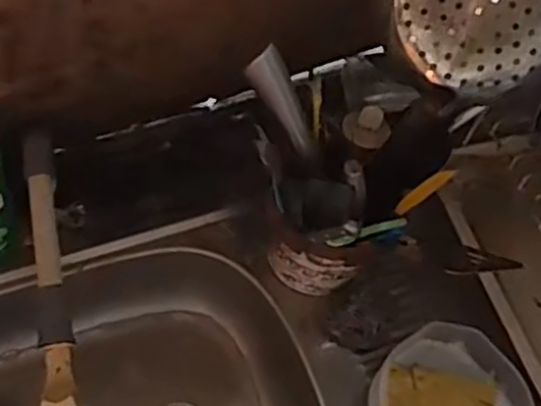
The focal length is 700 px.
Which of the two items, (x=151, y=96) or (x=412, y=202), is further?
(x=151, y=96)

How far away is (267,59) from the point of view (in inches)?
21.55

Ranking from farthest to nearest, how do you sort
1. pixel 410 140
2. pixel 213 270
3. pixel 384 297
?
pixel 213 270 > pixel 384 297 > pixel 410 140

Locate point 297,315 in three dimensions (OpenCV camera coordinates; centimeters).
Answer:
(2.8, 12.2, 76.4)

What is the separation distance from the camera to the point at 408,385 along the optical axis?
2.286 feet

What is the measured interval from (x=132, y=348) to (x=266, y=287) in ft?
0.607

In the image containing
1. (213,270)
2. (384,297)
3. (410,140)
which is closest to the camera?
(410,140)

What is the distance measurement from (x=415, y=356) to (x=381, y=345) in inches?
1.49

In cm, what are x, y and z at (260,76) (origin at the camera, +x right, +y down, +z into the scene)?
(-0.9, -10.0, 55.7)

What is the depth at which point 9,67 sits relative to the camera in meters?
0.597

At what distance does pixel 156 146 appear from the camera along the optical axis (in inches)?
33.47

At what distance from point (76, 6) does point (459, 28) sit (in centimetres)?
30.6

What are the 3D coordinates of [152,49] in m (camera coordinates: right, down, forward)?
(-0.118, -0.154, 0.695)

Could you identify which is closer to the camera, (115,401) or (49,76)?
(49,76)

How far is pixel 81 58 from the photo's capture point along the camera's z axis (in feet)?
2.126

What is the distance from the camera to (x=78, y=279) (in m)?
0.758

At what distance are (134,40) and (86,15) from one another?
0.079 m

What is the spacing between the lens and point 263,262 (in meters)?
0.780

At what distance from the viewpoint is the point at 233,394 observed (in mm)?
808

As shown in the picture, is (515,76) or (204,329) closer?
(515,76)

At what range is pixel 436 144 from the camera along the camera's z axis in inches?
24.79

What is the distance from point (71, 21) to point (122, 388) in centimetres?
42.8

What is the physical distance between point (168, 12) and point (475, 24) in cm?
26.7
